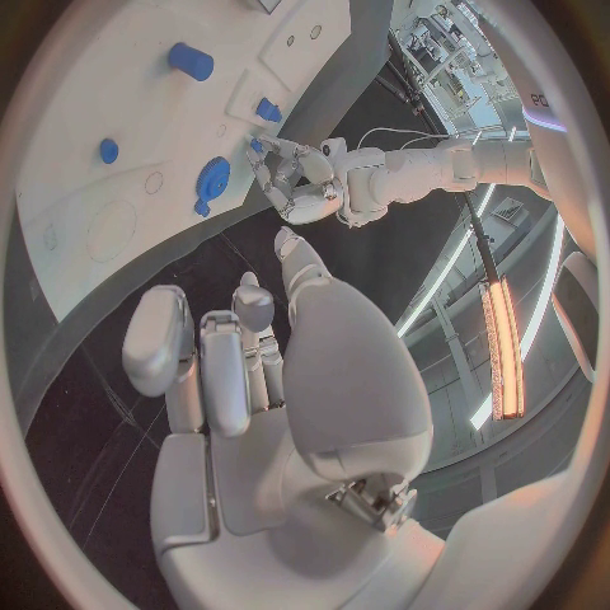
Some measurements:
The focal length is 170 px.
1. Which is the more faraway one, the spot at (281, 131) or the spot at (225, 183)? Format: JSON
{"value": "spot at (281, 131)"}
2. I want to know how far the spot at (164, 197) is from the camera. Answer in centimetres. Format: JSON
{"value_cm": 16.0}
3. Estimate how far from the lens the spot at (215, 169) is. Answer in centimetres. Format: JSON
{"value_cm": 20.0}
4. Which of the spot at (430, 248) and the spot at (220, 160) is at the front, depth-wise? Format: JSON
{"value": "spot at (220, 160)"}
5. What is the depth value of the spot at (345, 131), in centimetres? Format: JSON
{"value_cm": 54.7}
